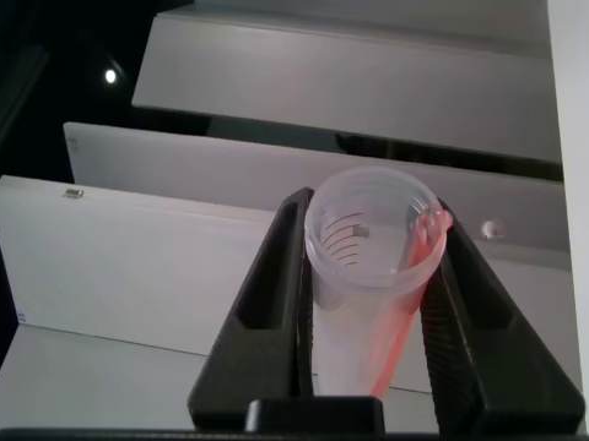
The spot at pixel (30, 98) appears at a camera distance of 282 cm.
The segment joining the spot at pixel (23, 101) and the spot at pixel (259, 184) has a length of 247 cm.
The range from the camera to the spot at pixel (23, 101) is 279 cm.
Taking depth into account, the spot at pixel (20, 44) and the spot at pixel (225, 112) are 202 cm apart.
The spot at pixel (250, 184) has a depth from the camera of 117 cm.
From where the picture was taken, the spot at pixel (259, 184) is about 117 cm away.
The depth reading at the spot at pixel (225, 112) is 158 cm.
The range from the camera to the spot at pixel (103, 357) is 112 cm.
